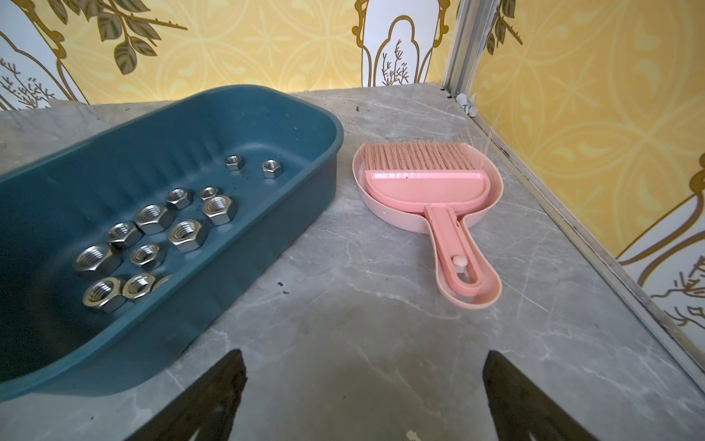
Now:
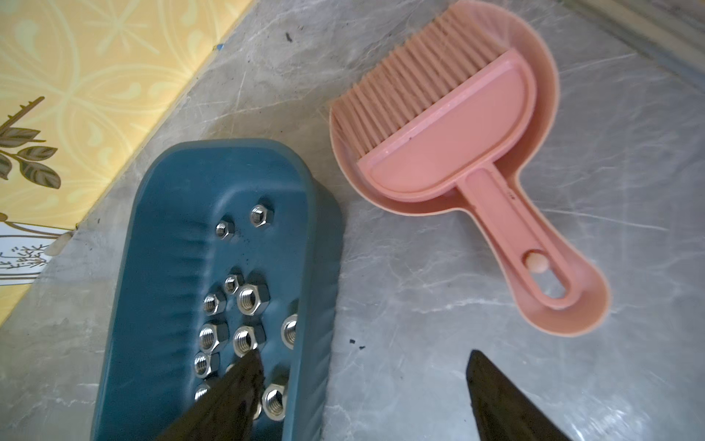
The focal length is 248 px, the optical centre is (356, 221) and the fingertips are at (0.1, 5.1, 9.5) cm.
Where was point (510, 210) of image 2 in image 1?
[454, 232]
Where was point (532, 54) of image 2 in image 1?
[493, 178]
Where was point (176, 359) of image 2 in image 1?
[100, 213]
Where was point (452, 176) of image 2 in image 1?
[424, 202]
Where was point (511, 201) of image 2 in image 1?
[456, 227]
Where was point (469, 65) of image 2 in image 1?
[456, 165]
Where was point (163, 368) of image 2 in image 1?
[84, 208]
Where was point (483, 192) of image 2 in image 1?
[440, 217]
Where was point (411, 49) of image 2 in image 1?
[428, 146]
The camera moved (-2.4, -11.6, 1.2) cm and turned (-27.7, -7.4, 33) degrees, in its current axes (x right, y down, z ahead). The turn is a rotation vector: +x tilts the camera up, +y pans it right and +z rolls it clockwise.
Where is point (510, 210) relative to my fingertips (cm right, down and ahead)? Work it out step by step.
Same point in image 1: (454, 232)
Lens distortion: small
With the camera's turn undone = (454, 232) rotated by (27.7, 7.4, -33) degrees = (461, 24)
Disparity in y = 24 − 210 = -186 px
Pixels from centre = 24 − 221 = -197 px
Depth = (focal length × move down − pixels from centre × move ahead) ÷ disparity = (248 × (-11.6) − (-197) × 1.2) ÷ (-186) = (-2876.8 − (-236.4)) ÷ (-186) = -2640.4 ÷ (-186) = 14.2 cm
Right of the camera = (x − centre x) × depth ÷ focal length = (510 − 356) × 14.2 ÷ 248 = 8.8 cm
Down from the camera = (y − centre y) × depth ÷ focal length = (210 − 221) × 14.2 ÷ 248 = -0.6 cm
From the fingertips = (right, down, depth) − fingertips = (8.8, -0.6, 14.2) − (0.1, 5.1, 9.5) = (8.7, -5.7, 4.7) cm
Would closing now pinch that exact spot? no
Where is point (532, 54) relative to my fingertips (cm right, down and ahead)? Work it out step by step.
Same point in image 1: (493, 178)
Lens distortion: small
With the camera's turn undone = (493, 178) rotated by (27.7, 7.4, -33) degrees = (485, -100)
Disparity in y = -100 − 54 = -154 px
Pixels from centre = -100 − 221 = -321 px
Depth = (focal length × move down − pixels from centre × move ahead) ÷ disparity = (248 × (-11.6) − (-321) × 1.2) ÷ (-154) = (-2876.8 − (-385.2)) ÷ (-154) = -2491.6 ÷ (-154) = 16.2 cm
Right of the camera ≈ 11.5 cm
Down from the camera ≈ -10.2 cm
From the fingertips = (right, down, depth) − fingertips = (11.5, -10.2, 16.2) − (0.1, 5.1, 9.5) = (11.4, -15.3, 6.7) cm
Would closing now pinch that exact spot? no
